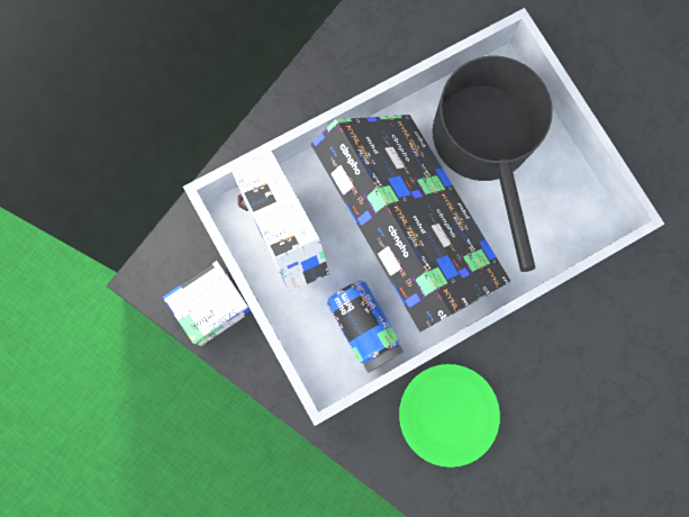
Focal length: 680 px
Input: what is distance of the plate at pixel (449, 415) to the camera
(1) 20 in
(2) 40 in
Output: 2
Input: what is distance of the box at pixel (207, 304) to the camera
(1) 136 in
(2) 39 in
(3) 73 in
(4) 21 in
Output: 2
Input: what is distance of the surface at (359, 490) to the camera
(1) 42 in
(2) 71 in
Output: 2
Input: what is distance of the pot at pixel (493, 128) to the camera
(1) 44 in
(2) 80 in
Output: 1
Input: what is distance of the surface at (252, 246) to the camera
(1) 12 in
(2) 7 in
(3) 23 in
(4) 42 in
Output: 4
